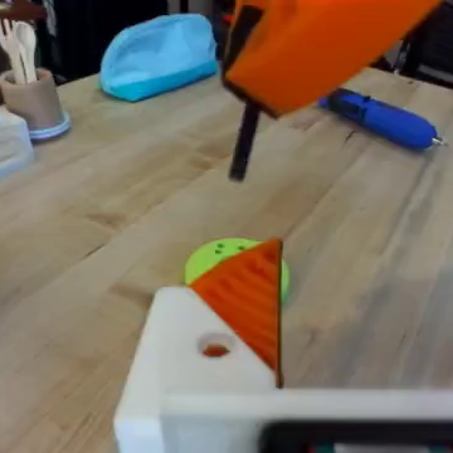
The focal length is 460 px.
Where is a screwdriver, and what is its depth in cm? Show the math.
Pixel: (394, 123)
Endpoints: (376, 134), (388, 105)
Size in the image = √((388 − 376)² + (134 − 105)²) = 31 px
True size ≈ 4.4 cm
Distance = focal length × true size ÷ size in the image = 460 × 4.4 ÷ 31 = 65.3 cm
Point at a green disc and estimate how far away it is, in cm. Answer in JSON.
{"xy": [213, 252], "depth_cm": 40.0}
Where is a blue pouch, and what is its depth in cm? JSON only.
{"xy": [159, 57], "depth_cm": 69.6}
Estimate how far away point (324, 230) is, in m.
0.478
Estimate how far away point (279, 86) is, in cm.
10.5
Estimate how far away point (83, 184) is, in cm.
49.6
